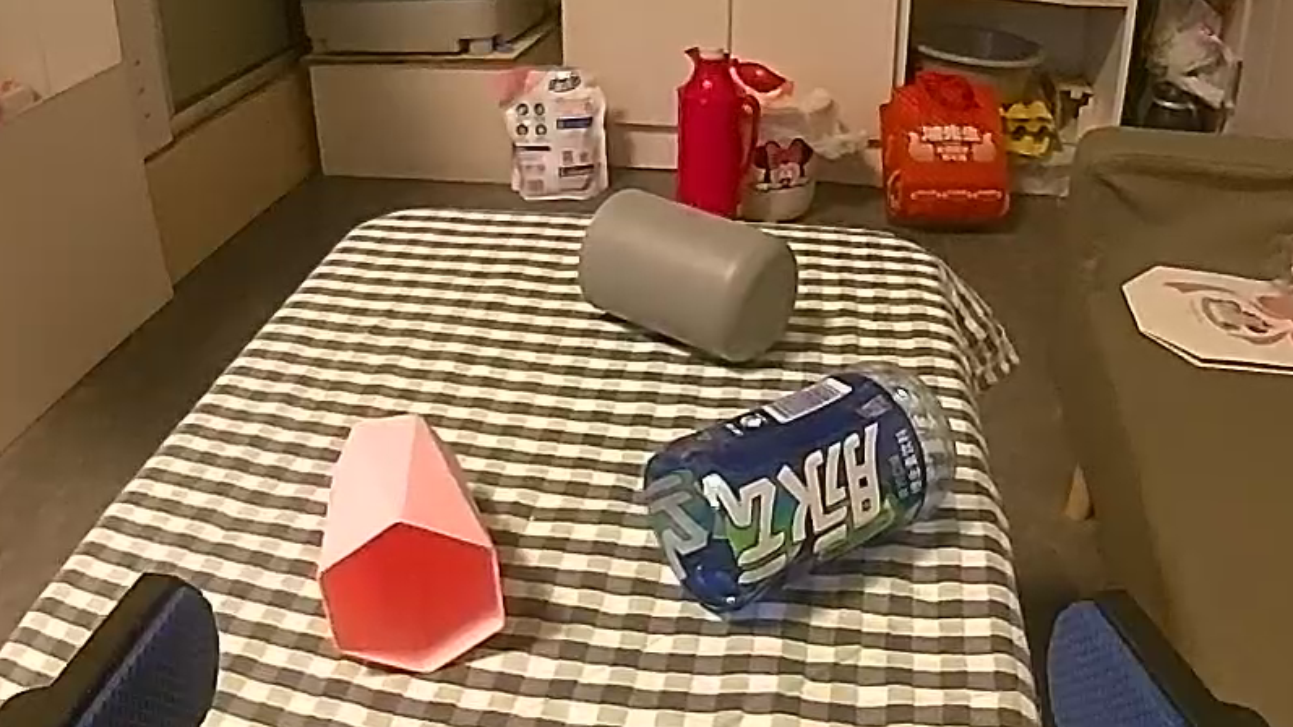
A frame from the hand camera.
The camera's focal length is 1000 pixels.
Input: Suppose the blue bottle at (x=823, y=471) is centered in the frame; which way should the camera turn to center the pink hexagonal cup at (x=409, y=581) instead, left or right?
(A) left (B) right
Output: (A) left
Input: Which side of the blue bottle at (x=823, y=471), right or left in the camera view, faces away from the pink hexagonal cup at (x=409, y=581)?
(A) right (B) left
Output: (A) right
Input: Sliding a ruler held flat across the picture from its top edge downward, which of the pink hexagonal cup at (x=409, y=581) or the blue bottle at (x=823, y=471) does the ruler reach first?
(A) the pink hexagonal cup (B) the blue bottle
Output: (B) the blue bottle
